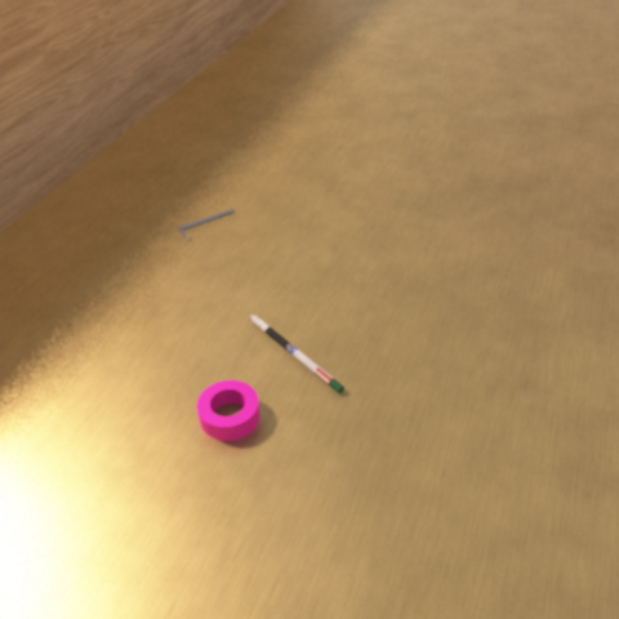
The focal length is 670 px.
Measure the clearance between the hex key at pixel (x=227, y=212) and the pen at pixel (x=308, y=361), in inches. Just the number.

6.6

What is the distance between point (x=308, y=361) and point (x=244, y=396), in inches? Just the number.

3.1

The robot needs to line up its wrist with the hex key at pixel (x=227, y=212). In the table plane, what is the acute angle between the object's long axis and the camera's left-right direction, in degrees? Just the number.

31

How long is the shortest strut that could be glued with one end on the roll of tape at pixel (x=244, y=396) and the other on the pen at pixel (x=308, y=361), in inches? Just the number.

2.5

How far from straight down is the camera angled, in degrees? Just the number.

49

